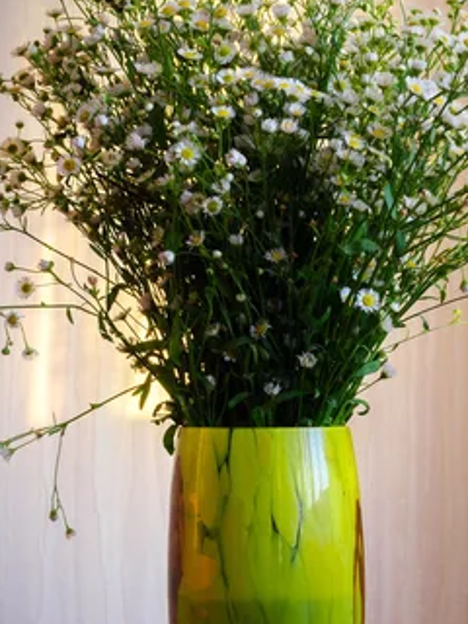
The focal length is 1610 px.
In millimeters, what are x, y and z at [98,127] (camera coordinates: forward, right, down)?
(1128, -94, -128)

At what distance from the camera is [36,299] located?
94.6 inches

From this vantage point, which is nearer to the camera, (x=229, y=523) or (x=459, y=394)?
(x=229, y=523)

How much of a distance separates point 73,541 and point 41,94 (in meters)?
1.28

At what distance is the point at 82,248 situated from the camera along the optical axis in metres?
2.38

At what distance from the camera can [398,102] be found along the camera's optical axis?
3.75 feet

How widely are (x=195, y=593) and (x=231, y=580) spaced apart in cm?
3

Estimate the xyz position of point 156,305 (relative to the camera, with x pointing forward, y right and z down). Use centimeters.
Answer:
(118, -6, 0)

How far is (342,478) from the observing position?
1.15 metres

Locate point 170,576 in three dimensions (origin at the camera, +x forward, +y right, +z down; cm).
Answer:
(115, -5, 19)

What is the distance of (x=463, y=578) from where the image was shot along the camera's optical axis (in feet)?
8.10

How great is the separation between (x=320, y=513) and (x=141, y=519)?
4.18 feet

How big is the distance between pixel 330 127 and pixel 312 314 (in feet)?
0.43

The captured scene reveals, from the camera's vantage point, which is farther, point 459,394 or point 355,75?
point 459,394

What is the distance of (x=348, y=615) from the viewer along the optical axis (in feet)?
3.73

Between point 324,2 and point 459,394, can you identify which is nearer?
point 324,2

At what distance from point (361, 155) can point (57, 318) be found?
1.34 meters

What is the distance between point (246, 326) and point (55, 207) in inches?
7.4

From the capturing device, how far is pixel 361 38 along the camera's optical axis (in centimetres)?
117

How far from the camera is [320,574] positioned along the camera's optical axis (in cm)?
112

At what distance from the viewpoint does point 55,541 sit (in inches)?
93.0
